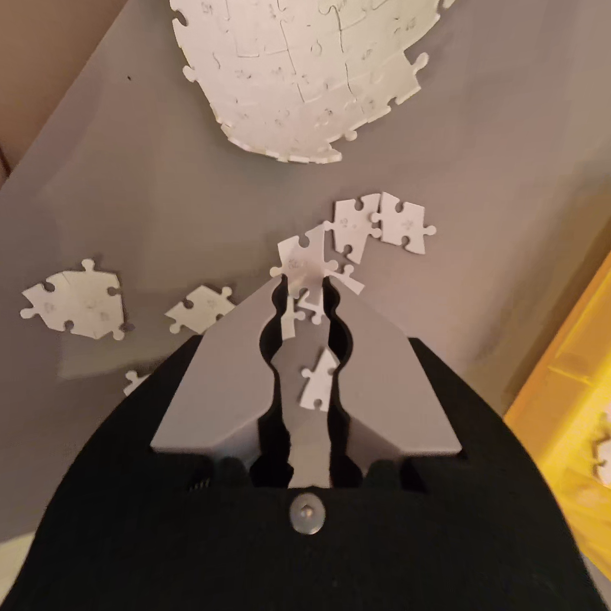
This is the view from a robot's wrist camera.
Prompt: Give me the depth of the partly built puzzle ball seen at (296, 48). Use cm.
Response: 15.5

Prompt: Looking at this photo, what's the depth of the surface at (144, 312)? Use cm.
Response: 17.4

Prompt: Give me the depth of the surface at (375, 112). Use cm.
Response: 14.8

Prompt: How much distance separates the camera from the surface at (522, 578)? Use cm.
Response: 4.3

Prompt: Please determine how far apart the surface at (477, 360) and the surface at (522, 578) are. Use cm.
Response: 17.1

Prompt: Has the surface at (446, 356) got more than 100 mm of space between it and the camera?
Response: Yes.

